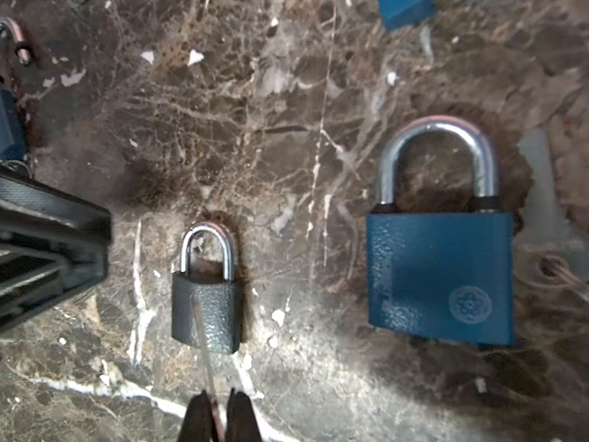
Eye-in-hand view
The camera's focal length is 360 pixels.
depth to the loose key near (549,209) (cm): 11.8
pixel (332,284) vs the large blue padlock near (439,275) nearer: large blue padlock near (439,275)
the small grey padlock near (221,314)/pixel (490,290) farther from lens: small grey padlock near (221,314)
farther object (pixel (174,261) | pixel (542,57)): pixel (174,261)
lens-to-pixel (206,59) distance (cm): 15.1
